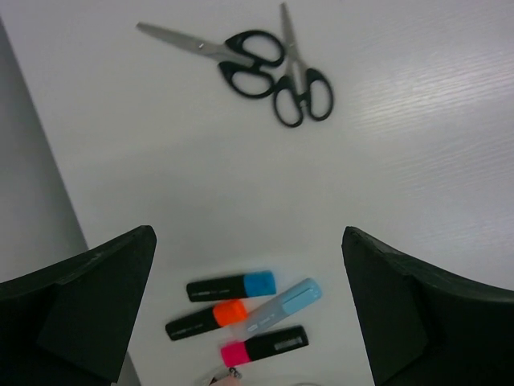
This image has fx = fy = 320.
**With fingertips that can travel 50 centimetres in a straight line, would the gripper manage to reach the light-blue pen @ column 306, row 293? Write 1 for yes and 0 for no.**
1

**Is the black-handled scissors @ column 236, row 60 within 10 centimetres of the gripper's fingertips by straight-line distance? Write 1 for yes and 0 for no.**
0

